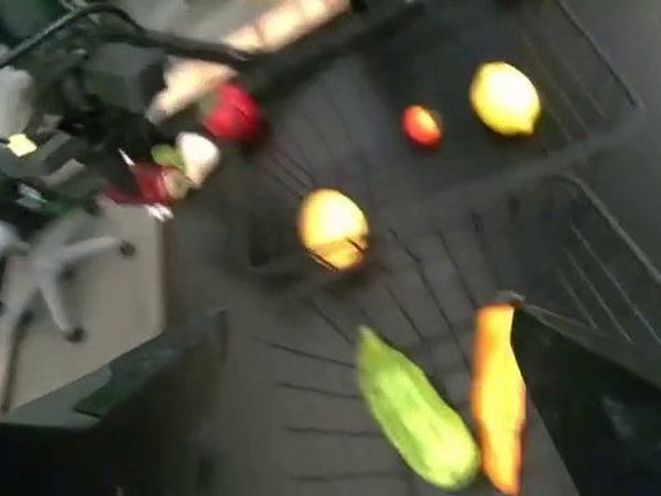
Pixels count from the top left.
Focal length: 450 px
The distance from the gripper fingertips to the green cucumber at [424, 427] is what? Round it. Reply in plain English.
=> The green cucumber at [424, 427] lies roughly 9 in from the fingertips.
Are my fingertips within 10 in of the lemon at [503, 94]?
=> No.
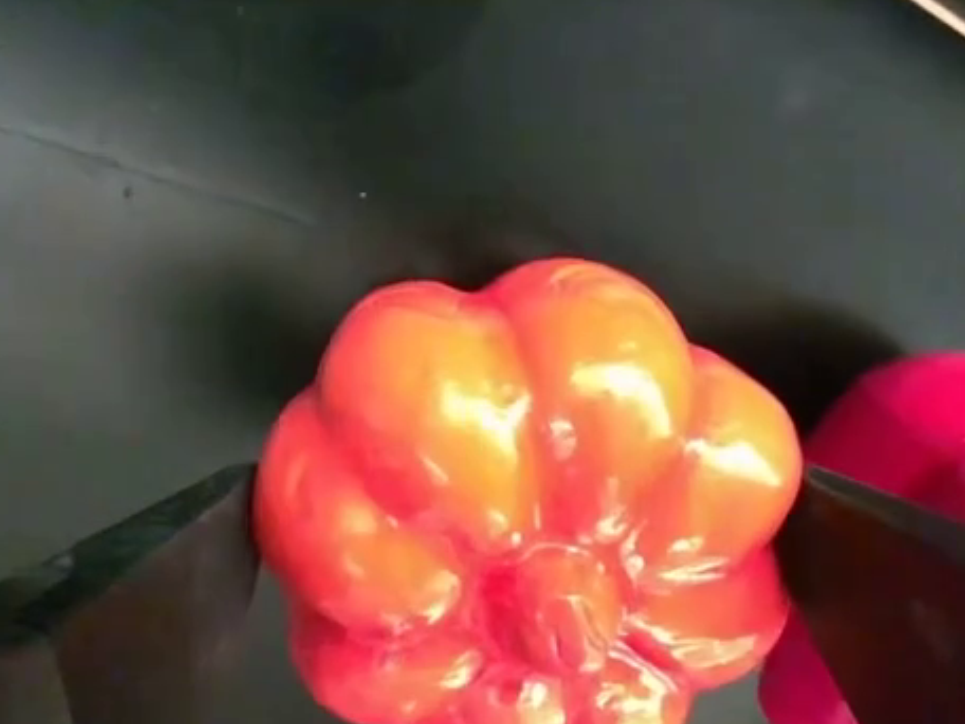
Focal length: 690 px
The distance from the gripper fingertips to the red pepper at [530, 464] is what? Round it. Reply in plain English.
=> The red pepper at [530, 464] lies roughly 1 in from the fingertips.
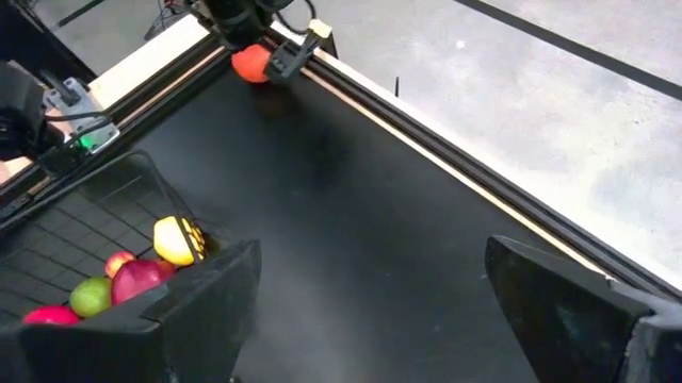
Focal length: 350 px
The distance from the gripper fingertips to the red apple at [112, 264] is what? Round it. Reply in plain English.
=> The red apple at [112, 264] lies roughly 17 in from the fingertips.
